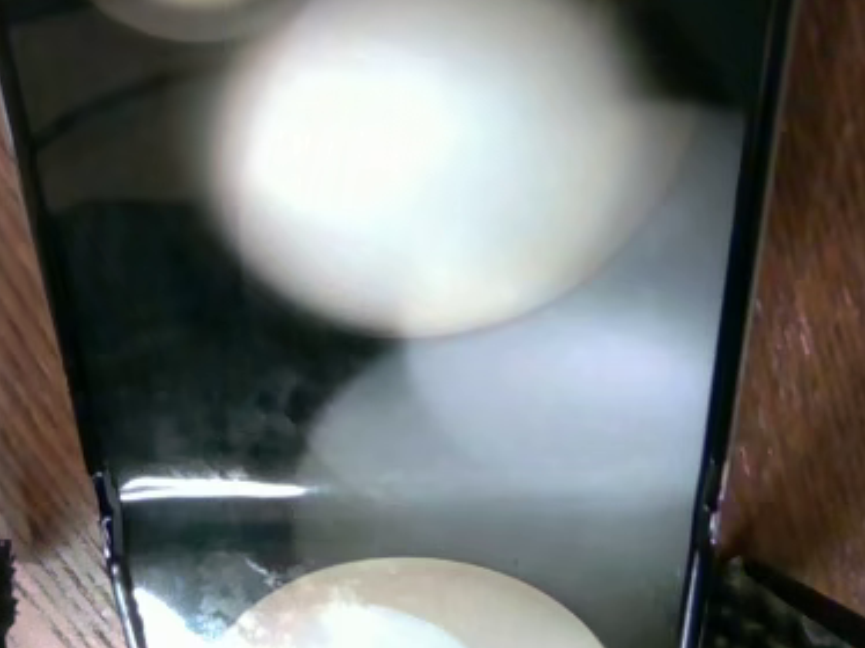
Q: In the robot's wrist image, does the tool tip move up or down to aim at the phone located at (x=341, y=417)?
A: up
